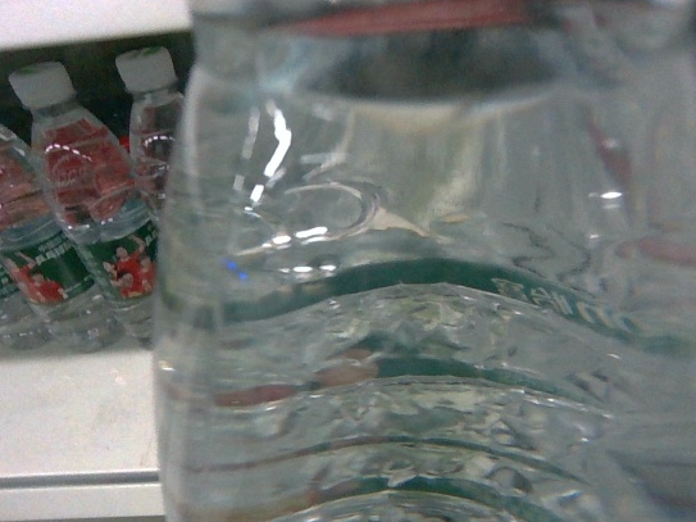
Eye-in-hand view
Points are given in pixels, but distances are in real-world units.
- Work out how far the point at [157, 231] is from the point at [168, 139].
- About 75 millimeters apart.
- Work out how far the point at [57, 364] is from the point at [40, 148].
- About 195 millimeters apart.
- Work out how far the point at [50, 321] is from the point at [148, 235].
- About 124 millimeters apart.
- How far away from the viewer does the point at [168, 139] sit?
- It's roughly 327 millimeters from the lens.
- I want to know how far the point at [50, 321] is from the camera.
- I'd estimate 410 millimeters.
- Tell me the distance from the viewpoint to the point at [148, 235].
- Depth: 368 millimeters.
